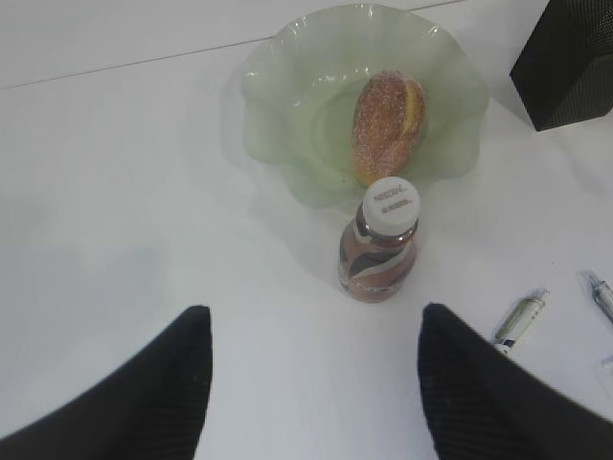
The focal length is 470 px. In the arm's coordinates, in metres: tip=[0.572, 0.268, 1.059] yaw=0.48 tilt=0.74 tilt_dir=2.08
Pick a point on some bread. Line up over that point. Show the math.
Bread: at (390, 107)
Going straight down, the gripper lands at: (319, 381)
Error right in the image ~ 0.061 m
Error up in the image ~ 0.217 m
Image right, in the arm's axes = (cos(yaw), sin(yaw)) = (cos(0.48), sin(0.48)) = (0.887, 0.462)
Image up, in the arm's axes = (-sin(yaw), cos(yaw)) = (-0.462, 0.887)
Move = error right * image right + error up * image up = 0.061 * (0.887, 0.462) + 0.217 * (-0.462, 0.887) = (-0.046, 0.221) m
Goal = tip + move = (0.572, 0.268) + (-0.046, 0.221) = (0.526, 0.489) m
Length of the move = sqrt((-0.046)**2 + 0.221**2) = 0.226 m
Lined up to begin with (within 0.02 m)? 0.226 >= 0.02, so no
